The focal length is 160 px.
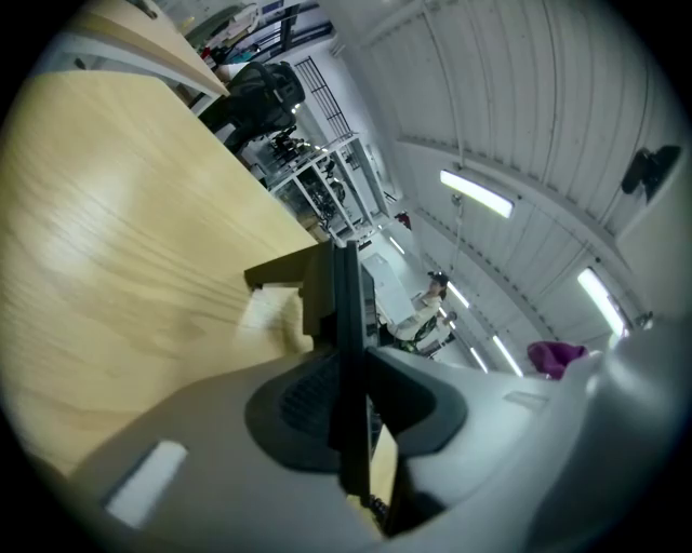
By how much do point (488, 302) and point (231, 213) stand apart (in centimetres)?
461.4

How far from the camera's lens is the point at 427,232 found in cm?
407.3

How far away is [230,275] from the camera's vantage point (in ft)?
0.421

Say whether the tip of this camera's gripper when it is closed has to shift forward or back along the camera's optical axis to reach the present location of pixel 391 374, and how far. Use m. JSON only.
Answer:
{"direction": "back", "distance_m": 0.035}

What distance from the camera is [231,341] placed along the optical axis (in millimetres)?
95

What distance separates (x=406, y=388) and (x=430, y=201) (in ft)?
13.363

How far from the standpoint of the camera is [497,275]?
238.1cm

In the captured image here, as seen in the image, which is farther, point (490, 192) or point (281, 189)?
point (281, 189)

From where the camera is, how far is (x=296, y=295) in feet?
0.718

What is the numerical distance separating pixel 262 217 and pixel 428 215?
4330mm

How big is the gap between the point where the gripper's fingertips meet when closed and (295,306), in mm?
118

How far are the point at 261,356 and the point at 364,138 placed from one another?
9.606 m

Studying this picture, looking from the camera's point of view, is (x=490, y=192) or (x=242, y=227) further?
(x=490, y=192)

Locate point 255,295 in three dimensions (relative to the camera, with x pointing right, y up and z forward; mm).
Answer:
(-90, -24, 146)

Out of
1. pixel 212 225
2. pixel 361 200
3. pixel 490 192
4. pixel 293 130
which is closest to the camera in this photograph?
pixel 212 225

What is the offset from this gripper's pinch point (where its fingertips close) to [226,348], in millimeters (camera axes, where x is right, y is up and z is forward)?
(-89, 2, -21)

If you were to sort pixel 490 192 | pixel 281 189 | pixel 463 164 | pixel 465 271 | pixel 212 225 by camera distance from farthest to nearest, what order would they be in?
pixel 465 271, pixel 281 189, pixel 463 164, pixel 490 192, pixel 212 225

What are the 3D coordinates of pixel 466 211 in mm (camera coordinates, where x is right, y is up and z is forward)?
(2114, 1072, 2428)

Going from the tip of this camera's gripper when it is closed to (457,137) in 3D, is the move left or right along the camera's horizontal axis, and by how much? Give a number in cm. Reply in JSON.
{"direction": "right", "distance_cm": 145.4}

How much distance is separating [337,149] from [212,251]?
106.42 inches

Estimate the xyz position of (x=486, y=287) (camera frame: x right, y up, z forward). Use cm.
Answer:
(306.1, -36.7, 296.6)

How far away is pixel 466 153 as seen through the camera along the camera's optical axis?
5.327 ft

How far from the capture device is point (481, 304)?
3.436m

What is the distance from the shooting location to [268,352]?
0.389 ft

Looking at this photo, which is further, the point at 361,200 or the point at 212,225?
the point at 361,200

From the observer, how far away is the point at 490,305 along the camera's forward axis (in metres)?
3.057

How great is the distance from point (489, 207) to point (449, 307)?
3.591 metres
